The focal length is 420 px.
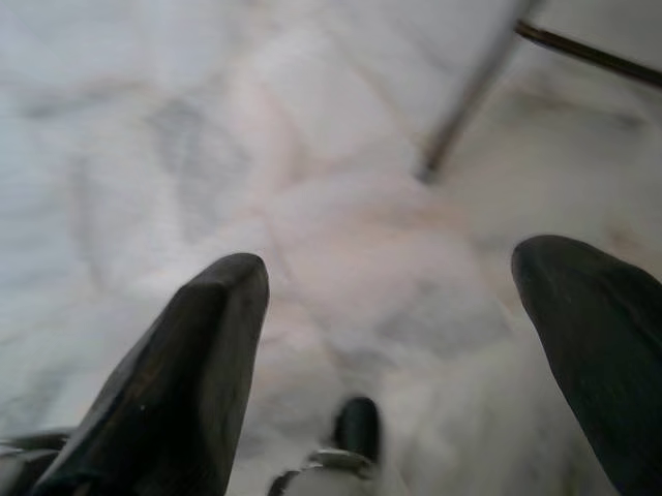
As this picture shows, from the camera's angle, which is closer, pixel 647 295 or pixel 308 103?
pixel 647 295

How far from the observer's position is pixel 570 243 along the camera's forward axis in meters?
0.090

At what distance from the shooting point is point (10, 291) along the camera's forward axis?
0.773m

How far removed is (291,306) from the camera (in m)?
0.673

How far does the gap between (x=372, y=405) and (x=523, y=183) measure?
1.570 feet

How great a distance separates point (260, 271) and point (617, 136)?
92.2cm

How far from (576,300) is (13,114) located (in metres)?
1.006

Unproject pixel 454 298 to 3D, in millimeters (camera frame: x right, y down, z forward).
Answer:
(195, 87, 647)

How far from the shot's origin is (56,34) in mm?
797

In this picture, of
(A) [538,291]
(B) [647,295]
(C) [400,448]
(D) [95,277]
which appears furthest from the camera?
(D) [95,277]

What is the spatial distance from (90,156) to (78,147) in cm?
3.2

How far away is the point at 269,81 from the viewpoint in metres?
0.760

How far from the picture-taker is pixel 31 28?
2.639 ft

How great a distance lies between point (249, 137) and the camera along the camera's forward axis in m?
0.744

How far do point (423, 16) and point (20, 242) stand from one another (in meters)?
0.867

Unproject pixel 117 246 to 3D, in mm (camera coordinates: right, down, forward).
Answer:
(-382, 7, 747)

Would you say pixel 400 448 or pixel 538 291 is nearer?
pixel 538 291

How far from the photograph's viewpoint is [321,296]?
0.668 meters

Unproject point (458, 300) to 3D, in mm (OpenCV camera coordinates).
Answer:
(201, 90, 646)

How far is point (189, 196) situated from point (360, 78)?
14.86 inches

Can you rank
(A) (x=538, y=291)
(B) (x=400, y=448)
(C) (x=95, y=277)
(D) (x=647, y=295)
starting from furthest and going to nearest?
(C) (x=95, y=277) > (B) (x=400, y=448) > (A) (x=538, y=291) > (D) (x=647, y=295)

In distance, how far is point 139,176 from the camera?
0.755 meters

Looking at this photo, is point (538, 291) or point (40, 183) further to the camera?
point (40, 183)
